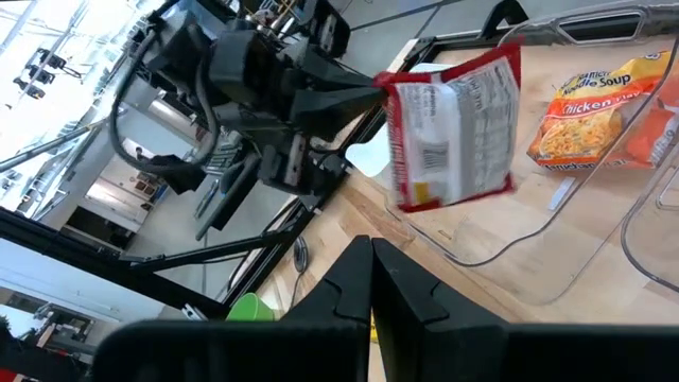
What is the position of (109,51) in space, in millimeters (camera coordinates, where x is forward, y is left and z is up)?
(3978, 2685, 1658)

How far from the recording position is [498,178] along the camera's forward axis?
0.30 meters

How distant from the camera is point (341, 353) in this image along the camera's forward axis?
1.35 inches

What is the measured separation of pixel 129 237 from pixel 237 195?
4186 mm

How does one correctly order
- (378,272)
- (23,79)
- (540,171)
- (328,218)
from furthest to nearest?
(23,79), (328,218), (540,171), (378,272)

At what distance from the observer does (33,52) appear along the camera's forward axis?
3.67m

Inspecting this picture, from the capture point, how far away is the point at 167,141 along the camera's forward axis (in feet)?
14.44

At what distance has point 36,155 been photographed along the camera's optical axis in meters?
3.84

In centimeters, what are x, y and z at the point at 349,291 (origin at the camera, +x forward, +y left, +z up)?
(6.8, -0.2, -1.9)

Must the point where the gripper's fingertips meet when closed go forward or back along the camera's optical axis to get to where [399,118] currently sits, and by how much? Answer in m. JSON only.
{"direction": "forward", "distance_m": 0.165}

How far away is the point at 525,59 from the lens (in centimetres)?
49.7

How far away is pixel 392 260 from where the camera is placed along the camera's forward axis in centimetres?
8.5

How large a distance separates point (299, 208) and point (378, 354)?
0.41 metres

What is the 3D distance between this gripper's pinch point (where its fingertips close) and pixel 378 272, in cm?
2.5

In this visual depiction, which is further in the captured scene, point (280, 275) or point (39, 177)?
point (39, 177)

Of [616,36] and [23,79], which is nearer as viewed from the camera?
[616,36]

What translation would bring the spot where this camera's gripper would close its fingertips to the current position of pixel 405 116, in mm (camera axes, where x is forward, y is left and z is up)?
(164, -42, 80)

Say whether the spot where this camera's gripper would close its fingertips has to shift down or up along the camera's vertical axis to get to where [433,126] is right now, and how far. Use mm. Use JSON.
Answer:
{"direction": "up", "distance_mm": 72}

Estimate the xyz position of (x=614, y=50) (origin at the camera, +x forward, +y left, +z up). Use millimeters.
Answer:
(391, -315, 164)

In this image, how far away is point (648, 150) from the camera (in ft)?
0.95

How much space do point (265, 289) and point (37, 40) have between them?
4665mm

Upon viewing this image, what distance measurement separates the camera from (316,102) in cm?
29.3

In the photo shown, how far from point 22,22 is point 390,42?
3.85 m

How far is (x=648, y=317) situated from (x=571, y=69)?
309 millimetres

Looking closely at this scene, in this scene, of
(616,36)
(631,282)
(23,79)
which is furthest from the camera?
(23,79)

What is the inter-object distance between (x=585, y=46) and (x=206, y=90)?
452 mm

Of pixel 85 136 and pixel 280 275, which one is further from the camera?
pixel 85 136
